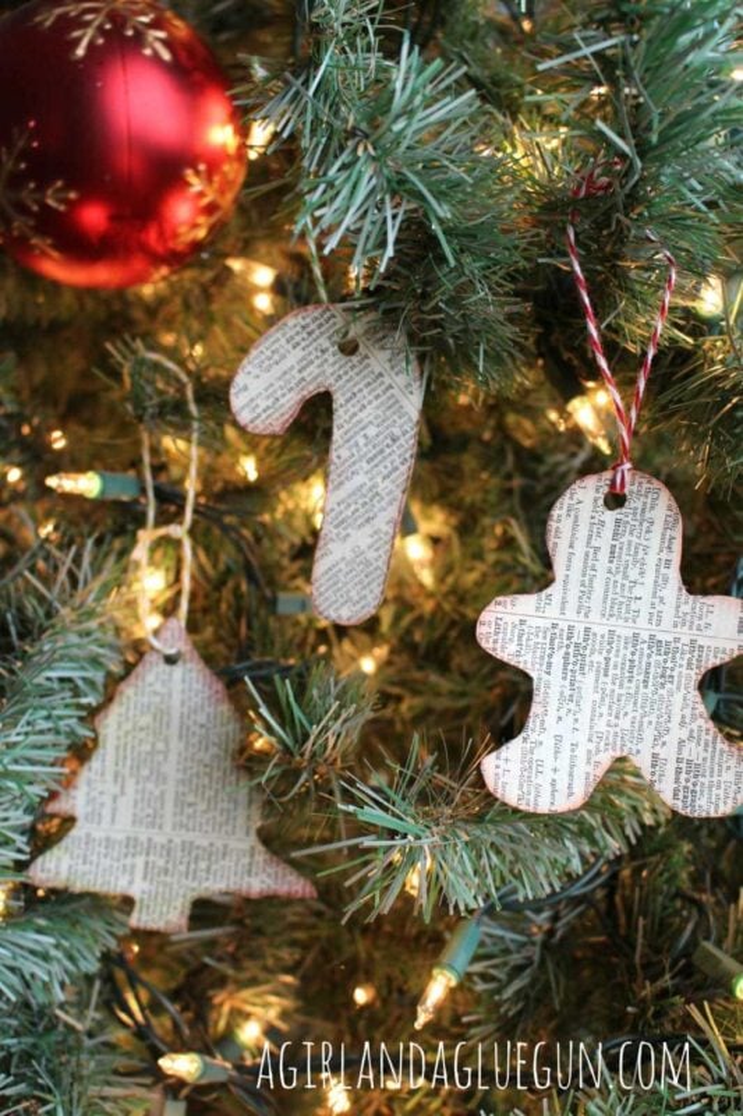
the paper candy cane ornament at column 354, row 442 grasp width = 0.05 m
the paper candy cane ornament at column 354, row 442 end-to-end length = 0.08 m
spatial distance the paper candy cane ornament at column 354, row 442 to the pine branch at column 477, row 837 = 0.11 m
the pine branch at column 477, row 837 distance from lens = 0.44 m
